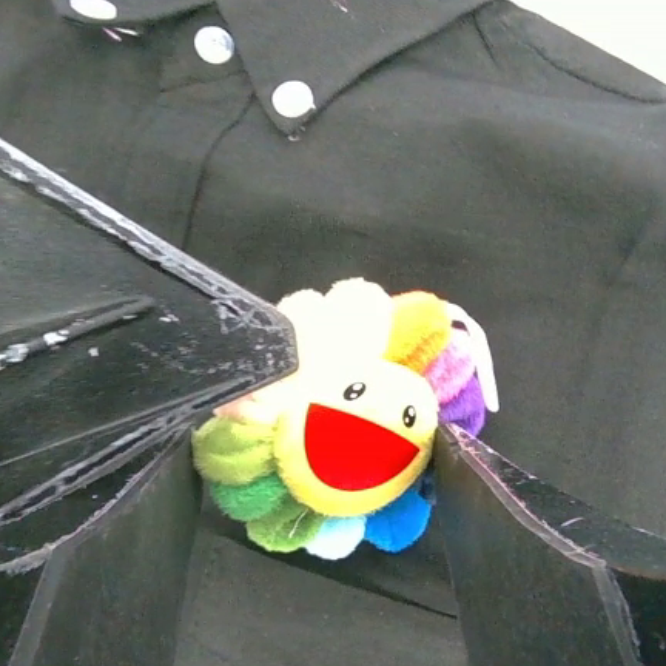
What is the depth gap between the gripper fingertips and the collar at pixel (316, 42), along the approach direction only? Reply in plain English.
The gripper's remaining advance to be level with the collar at pixel (316, 42) is 4.5in.
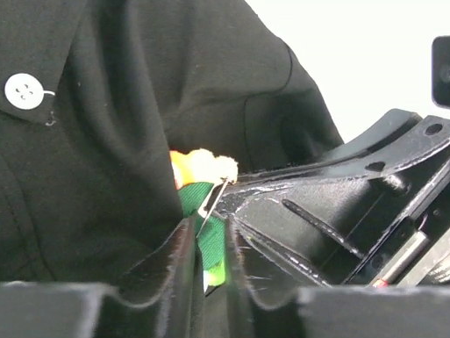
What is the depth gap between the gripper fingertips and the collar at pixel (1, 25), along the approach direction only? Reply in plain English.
The gripper's remaining advance to be level with the collar at pixel (1, 25) is 0.9in.
